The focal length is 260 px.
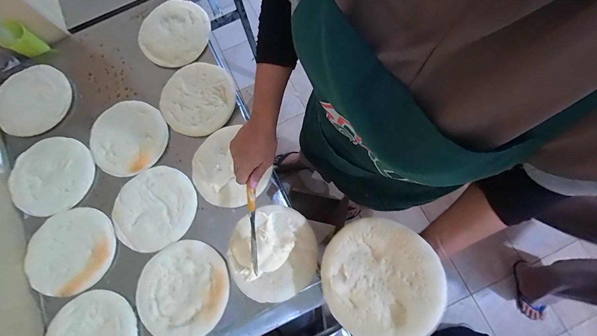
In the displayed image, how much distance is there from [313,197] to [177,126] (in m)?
0.71

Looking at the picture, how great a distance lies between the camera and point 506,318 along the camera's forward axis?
117.5cm

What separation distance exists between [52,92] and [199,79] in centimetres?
40.0

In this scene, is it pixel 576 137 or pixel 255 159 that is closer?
pixel 576 137

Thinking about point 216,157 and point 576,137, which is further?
point 216,157

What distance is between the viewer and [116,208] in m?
0.62

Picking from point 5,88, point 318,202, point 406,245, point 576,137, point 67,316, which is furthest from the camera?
point 318,202

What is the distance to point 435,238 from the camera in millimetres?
441

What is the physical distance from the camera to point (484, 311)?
1.20 m

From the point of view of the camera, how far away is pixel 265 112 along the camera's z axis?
470mm

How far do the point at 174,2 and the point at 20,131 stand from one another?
531 mm

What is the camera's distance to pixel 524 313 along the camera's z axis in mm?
1183

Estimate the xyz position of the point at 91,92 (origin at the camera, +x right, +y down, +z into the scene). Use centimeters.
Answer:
(-56.8, -20.7, 71.1)

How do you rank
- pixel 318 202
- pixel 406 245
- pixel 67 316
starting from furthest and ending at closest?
pixel 318 202 > pixel 67 316 > pixel 406 245

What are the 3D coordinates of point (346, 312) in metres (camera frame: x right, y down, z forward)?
(0.085, 0.255, 0.456)

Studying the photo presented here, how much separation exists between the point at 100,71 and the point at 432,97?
34.05 inches

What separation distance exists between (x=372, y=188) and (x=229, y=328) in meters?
0.46

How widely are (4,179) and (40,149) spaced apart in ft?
0.36

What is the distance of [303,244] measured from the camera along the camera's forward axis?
569mm

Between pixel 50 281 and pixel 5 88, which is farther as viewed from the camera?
pixel 5 88

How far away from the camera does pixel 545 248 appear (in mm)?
1261

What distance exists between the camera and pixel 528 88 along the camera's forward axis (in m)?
0.14

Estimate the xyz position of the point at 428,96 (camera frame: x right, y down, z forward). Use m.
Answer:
(0.105, -0.058, 0.208)
